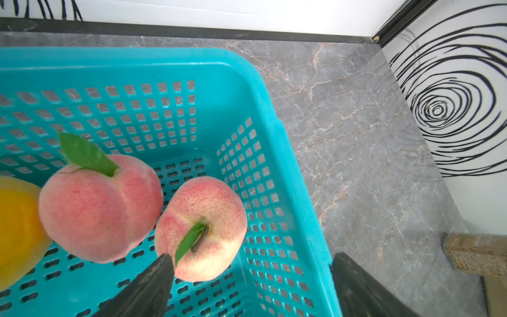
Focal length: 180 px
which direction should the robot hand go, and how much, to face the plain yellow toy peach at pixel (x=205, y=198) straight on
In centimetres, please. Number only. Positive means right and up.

(-3.6, +0.1)

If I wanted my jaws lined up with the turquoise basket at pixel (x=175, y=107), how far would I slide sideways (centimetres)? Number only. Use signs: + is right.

-6.6

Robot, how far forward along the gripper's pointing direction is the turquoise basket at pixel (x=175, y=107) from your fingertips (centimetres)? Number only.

9.4

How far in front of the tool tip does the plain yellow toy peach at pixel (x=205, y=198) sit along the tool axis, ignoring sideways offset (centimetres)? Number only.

4.9

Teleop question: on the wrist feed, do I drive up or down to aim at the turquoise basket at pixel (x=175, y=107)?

up

